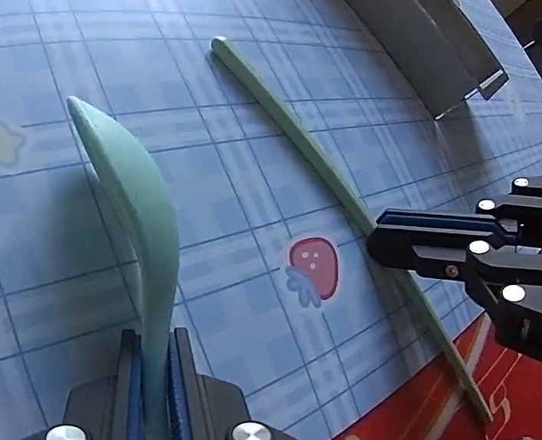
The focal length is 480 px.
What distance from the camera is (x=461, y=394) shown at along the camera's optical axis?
211 millimetres

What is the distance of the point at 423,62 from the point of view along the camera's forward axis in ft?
0.93

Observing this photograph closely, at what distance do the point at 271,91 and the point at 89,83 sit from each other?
0.08 m

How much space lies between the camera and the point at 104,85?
0.509 ft

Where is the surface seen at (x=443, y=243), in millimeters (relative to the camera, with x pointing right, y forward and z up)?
(69, 178, -8)

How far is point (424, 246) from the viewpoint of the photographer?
0.597 ft

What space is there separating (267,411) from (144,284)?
0.07 meters

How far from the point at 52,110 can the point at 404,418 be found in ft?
0.58

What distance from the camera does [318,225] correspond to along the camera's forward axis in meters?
0.19

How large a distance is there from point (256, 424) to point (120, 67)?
13.4cm

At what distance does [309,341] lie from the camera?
165 mm

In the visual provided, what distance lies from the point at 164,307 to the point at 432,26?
9.62 inches

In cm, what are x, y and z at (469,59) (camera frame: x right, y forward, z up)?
(16.3, 33.8, 12.3)

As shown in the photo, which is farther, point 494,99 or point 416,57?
point 494,99

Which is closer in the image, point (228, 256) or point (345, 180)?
point (228, 256)

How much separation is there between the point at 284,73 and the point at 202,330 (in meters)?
0.13

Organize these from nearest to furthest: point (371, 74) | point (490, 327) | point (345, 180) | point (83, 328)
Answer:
point (83, 328) < point (345, 180) < point (490, 327) < point (371, 74)

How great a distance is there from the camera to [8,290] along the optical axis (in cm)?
11.0

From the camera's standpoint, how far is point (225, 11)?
214 millimetres

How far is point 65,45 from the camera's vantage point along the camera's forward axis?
15.2 cm

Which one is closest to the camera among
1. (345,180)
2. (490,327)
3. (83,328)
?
(83,328)

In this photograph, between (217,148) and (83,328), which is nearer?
(83,328)

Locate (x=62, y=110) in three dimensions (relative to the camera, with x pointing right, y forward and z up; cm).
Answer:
(-6.6, 14.1, 3.6)
